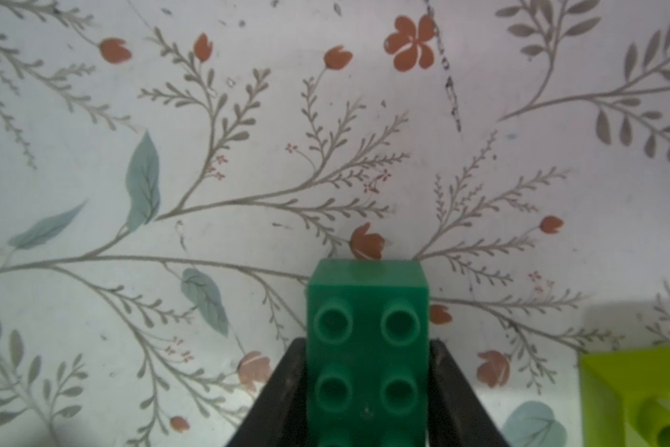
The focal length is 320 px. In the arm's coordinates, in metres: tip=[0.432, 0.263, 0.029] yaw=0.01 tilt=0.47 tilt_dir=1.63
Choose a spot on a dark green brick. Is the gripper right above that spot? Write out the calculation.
Dark green brick: pixel (368, 294)
Where the gripper would land: (370, 360)
Gap right in the picture ≈ -0.001 m
Gap up in the picture ≈ 0.023 m
Picture right, in the arm's axes = (cos(yaw), sin(yaw)) = (cos(0.01), sin(0.01)) = (1.000, 0.010)
Picture up, in the arm's axes = (-sin(yaw), cos(yaw)) = (-0.010, 1.000)
Move = gap right × picture right + gap up × picture up = -0.001 × (1.000, 0.010) + 0.023 × (-0.010, 1.000) = (-0.001, 0.023) m
Target = tip + move = (0.432, 0.263) + (-0.001, 0.023) = (0.431, 0.286) m
Length of the move = √((-0.001)² + 0.023²) = 0.023 m
Lined up (within 0.02 m)? 0.023 ≥ 0.02, so no
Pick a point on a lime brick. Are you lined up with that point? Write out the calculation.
Lime brick: pixel (663, 413)
Where the gripper would land: (370, 360)
Gap right in the picture ≈ 0.077 m
Gap up in the picture ≈ -0.006 m
Picture right, in the arm's axes = (cos(yaw), sin(yaw)) = (cos(0.01), sin(0.01)) = (1.000, 0.010)
Picture up, in the arm's axes = (-sin(yaw), cos(yaw)) = (-0.010, 1.000)
Move = gap right × picture right + gap up × picture up = 0.077 × (1.000, 0.010) + (-0.006) × (-0.010, 1.000) = (0.077, -0.005) m
Target = tip + move = (0.432, 0.263) + (0.077, -0.005) = (0.509, 0.258) m
Length of the move = √(0.077² + (-0.005)²) = 0.077 m
Lined up (within 0.02 m)? 0.077 ≥ 0.02, so no
